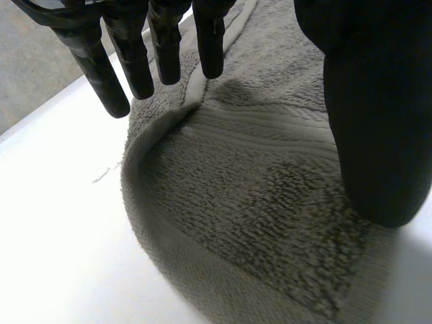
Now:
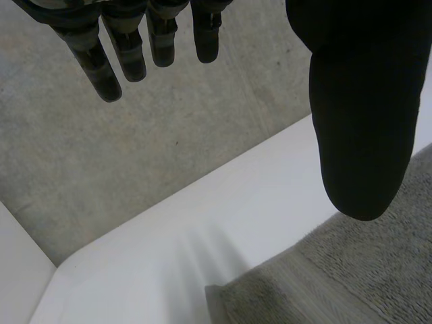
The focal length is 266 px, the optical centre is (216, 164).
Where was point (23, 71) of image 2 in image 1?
out of view
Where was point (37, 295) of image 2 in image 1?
out of view
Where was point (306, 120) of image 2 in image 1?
out of view
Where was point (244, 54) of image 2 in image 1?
out of view
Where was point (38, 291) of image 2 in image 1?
out of view
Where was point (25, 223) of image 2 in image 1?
out of view
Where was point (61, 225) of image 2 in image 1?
out of view
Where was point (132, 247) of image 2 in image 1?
[48, 112]
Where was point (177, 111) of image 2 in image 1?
out of view
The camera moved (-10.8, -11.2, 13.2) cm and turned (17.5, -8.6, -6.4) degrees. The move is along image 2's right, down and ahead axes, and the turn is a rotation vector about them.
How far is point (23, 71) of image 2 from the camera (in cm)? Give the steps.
Same point in image 1: out of view, so can't triangulate
Estimated depth: about 49.4 cm
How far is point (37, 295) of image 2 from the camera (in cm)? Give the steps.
Same point in image 1: out of view, so can't triangulate
Estimated depth: about 45.9 cm
